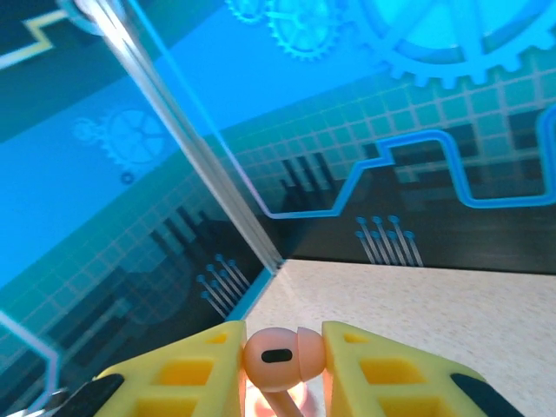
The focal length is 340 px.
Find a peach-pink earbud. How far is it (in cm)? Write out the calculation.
Position in the image: (280, 354)
Endpoints: (246, 372), (321, 372)
Span in the image = 321 − 246 = 75 px
Real span ≈ 1.8 cm
Depth = focal length × real span ÷ span in the image = 340 × 1.8 ÷ 75 = 8.2 cm
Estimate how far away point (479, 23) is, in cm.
39.7
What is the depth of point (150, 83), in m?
0.76
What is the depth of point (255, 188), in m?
0.85
